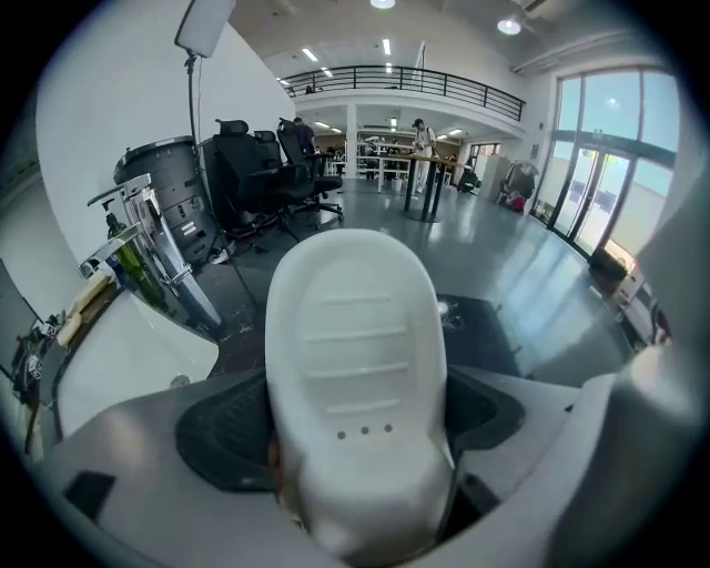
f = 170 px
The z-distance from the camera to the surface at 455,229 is 195.8 cm.
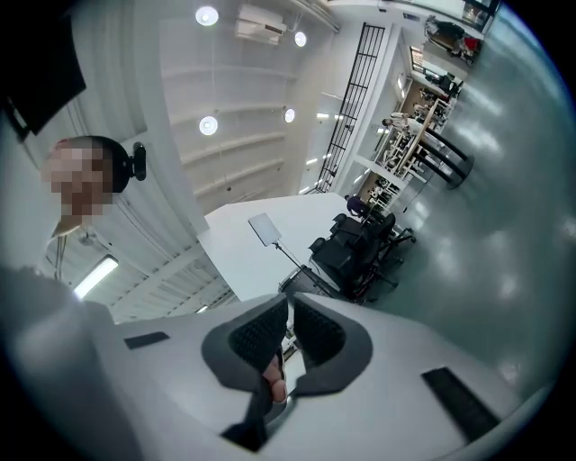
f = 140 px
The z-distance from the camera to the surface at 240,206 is 352.1 cm.
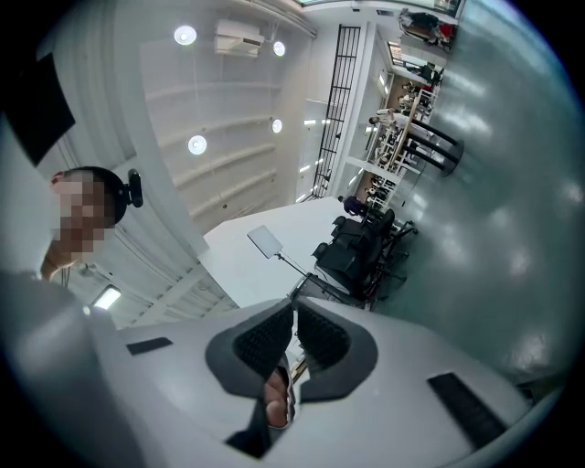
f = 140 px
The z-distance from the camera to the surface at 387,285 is 160.3 cm.
